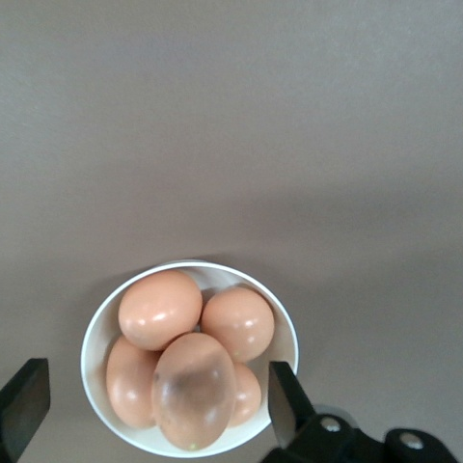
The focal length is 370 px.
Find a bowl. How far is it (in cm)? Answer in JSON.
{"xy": [213, 277], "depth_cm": 22.3}
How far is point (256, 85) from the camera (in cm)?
21.8
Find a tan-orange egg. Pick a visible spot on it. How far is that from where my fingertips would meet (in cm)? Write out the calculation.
Where the fingertips would meet: pixel (161, 368), depth ≈ 16.4 cm
Tan-orange egg: pixel (236, 317), depth ≈ 20.2 cm
Ahead = object depth − fingertip depth = 20.2 − 16.4 = 3.8 cm
Right of the fingertips ≈ 3.8 cm
Down from the fingertips ≈ -1.4 cm
Distance = √(ahead² + right² + down²) = √(3.8² + 3.8² + (-1.4)²) = 5.6 cm
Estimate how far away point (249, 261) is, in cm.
23.8
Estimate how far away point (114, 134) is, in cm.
21.9
